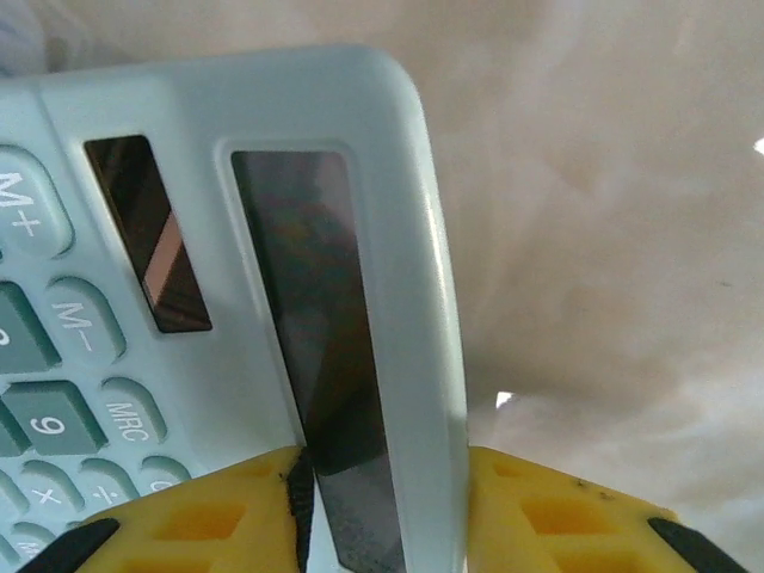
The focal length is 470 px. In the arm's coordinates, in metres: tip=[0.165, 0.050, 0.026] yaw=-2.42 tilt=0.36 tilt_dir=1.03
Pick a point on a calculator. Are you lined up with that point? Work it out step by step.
Calculator: at (239, 227)
Spot straight below the gripper: (385, 469)
Gap right in the image ≈ -0.022 m
Gap up in the image ≈ 0.050 m
Image right, in the arm's axes = (cos(yaw), sin(yaw)) = (cos(-2.42), sin(-2.42)) = (-0.751, -0.661)
Image up, in the arm's axes = (-sin(yaw), cos(yaw)) = (0.661, -0.751)
Move = gap right × image right + gap up × image up = -0.022 × (-0.751, -0.661) + 0.050 × (0.661, -0.751) = (0.050, -0.023) m
Target = tip + move = (0.165, 0.050) + (0.050, -0.023) = (0.215, 0.027) m
Distance to move = √(0.050² + (-0.023)²) = 0.055 m
Lined up (within 0.02 m)? 0.055 ≥ 0.02, so no
